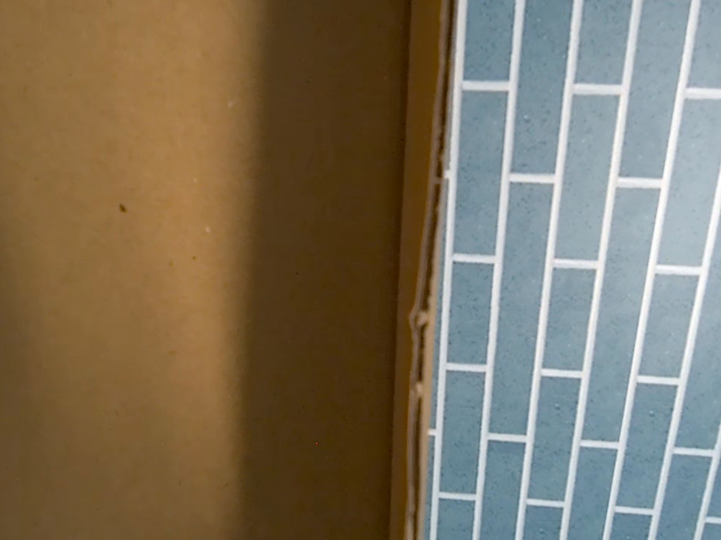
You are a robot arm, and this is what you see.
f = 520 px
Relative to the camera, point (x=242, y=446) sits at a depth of 13.6 cm.
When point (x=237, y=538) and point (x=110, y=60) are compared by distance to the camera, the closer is point (x=110, y=60).
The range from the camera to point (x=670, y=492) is 44.6 cm.
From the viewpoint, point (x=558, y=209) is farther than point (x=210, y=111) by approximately 28.9 cm.
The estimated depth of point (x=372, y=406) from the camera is 12.5 cm.
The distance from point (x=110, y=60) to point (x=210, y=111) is 2.2 cm.
